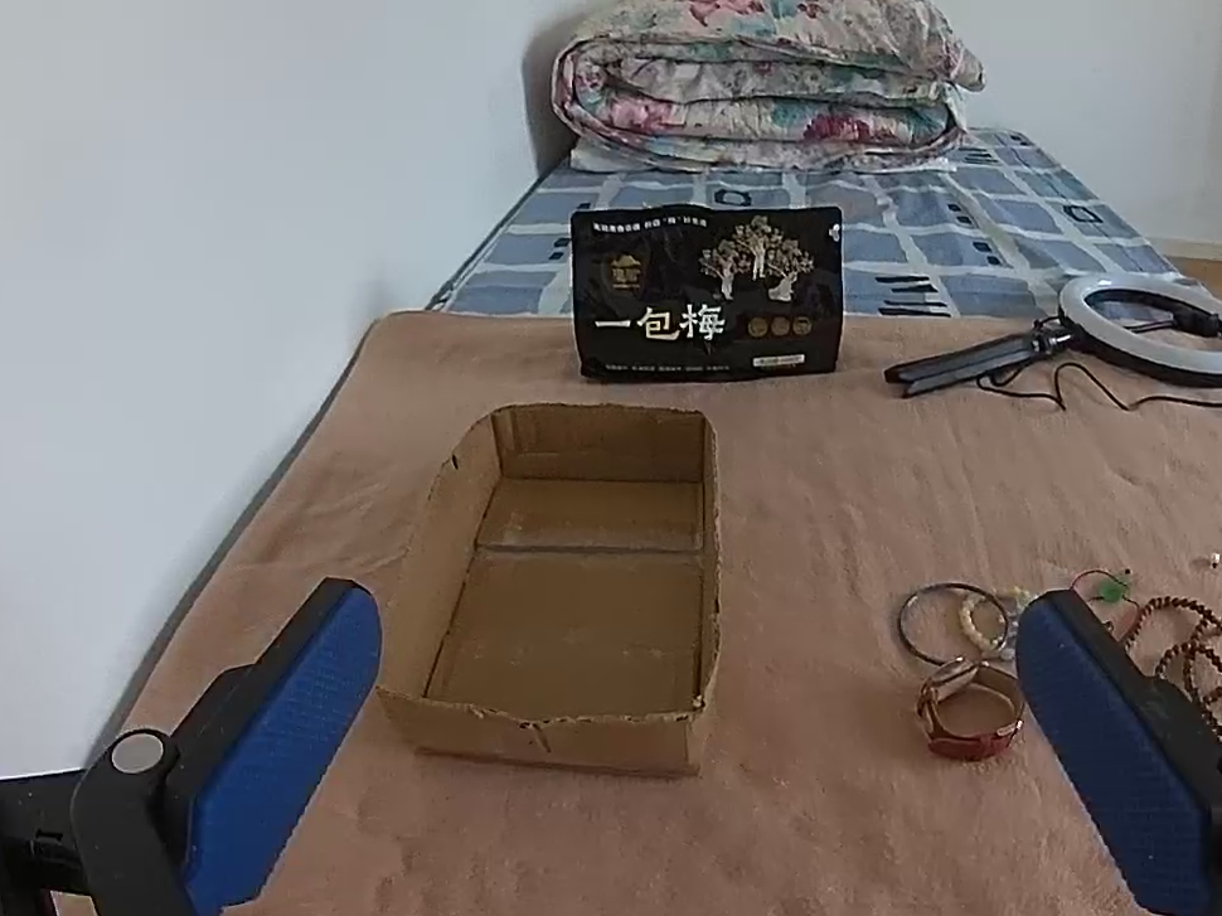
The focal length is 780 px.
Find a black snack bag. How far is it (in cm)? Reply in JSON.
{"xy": [708, 314], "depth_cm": 66.3}
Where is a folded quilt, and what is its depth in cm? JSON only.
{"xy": [765, 74], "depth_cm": 122.8}
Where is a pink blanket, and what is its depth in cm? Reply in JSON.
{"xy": [752, 900], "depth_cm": 29.4}
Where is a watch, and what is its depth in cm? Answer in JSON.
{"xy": [973, 704], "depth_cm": 37.9}
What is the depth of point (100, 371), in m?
0.382
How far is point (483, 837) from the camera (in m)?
0.322
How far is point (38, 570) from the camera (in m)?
0.317
